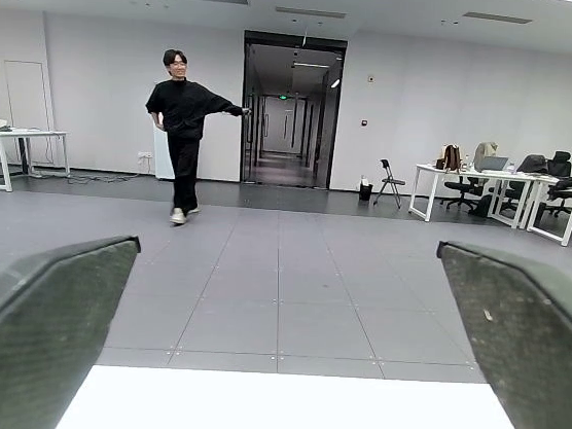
* **farther of the point at column 259, row 322 and the point at column 337, row 280:** the point at column 337, row 280
* **estimated depth of the point at column 355, row 311:** 165 cm
* **camera range to the point at column 503, row 390:** 7 cm
* **the point at column 85, row 248 to the point at column 355, row 311 straight line:** 171 cm
* **Euclidean distance the point at column 503, row 390 to the point at column 259, row 322:** 152 cm
